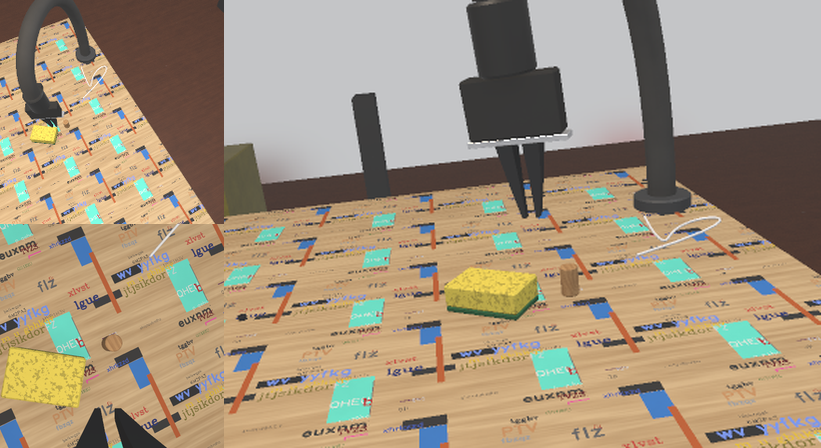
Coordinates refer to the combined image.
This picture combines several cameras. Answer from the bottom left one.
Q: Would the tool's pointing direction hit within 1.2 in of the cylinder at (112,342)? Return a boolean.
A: false
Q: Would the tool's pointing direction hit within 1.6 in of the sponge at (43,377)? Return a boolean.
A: false
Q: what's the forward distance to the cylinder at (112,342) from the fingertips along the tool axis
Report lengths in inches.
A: 3.2
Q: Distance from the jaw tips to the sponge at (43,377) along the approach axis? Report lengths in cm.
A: 7.6
